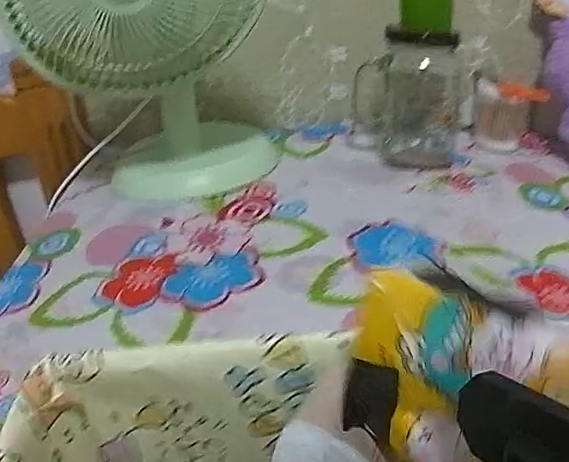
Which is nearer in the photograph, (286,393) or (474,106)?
(286,393)

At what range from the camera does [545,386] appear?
3.88 inches

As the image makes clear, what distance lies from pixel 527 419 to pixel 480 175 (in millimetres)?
473

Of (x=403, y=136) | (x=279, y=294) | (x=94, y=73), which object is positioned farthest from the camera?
(x=403, y=136)

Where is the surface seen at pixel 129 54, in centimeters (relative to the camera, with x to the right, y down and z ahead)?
(-11.9, -14.5, 40.1)

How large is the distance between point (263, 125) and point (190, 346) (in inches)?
20.39

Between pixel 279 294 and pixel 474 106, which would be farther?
pixel 474 106

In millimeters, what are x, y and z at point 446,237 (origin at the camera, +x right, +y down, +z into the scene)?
(128, 2, 417)

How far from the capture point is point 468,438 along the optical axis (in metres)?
0.10

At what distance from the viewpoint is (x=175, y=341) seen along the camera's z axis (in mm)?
330

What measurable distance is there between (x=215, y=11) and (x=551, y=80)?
38.6 centimetres

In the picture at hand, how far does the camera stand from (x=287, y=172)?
1.776ft

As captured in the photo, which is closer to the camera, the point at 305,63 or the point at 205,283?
the point at 205,283

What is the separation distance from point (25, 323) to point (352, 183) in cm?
31.3

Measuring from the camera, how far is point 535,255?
1.286 feet

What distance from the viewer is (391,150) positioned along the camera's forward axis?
0.53m

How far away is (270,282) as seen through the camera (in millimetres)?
375

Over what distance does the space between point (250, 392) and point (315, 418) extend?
4.3 cm

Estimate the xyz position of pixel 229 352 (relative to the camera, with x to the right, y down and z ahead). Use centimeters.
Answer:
(-1.8, 3.9, 17.2)

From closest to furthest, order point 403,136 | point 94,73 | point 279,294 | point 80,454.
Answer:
point 80,454 → point 279,294 → point 94,73 → point 403,136

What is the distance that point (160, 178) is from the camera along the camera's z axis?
511 millimetres

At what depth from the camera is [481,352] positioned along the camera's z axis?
4.17 inches

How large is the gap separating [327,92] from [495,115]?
198 millimetres
